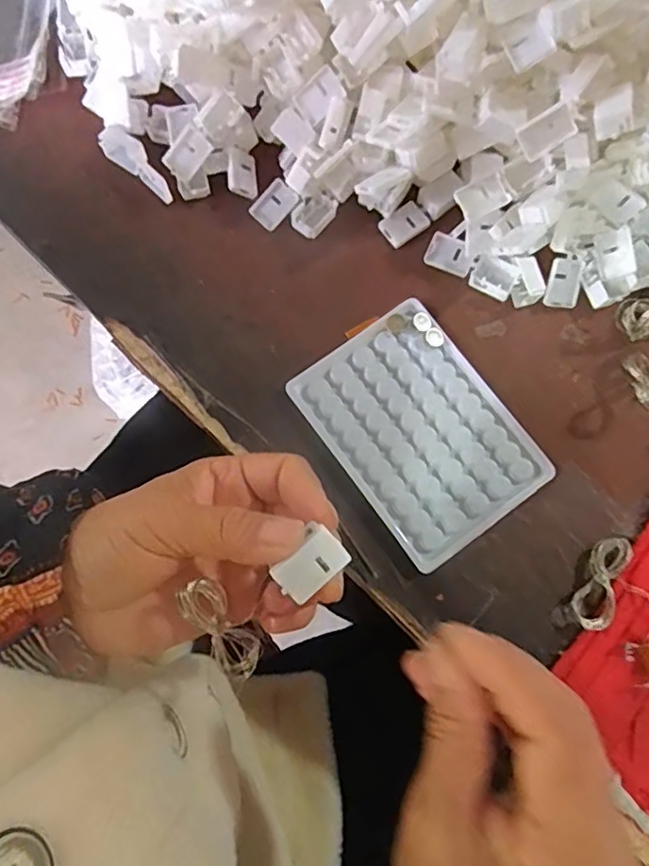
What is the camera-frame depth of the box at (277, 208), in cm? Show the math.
Edges: (291, 188), (258, 223)
Real span across the line of sight: about 2.9 cm
Span in pixels = sqrt((291 - 258)^2 + (223 - 188)^2) = 48 px
Focal length: about 590 px
Depth = focal length * real span / span in pixels = 590 * 2.9 / 48 = 35.6 cm
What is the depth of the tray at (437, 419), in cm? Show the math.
Edges: (352, 338), (491, 527)
Real span across the line of sight: about 13.3 cm
Span in pixels = sqrt((491 - 352)^2 + (527 - 338)^2) = 235 px
Depth = focal length * real span / span in pixels = 590 * 13.3 / 235 = 33.4 cm
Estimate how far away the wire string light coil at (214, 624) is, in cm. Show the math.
Edges: (185, 586), (255, 670)
Real span across the line of sight: about 4.4 cm
Span in pixels = sqrt((255 - 185)^2 + (670 - 586)^2) = 109 px
Depth = focal length * real span / span in pixels = 590 * 4.4 / 109 = 23.8 cm
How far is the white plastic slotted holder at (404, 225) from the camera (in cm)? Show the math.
Edges: (385, 238), (423, 211)
Real span across the line of sight: about 2.9 cm
Span in pixels = sqrt((423 - 385)^2 + (238 - 211)^2) = 47 px
Depth = focal length * real span / span in pixels = 590 * 2.9 / 47 = 36.4 cm
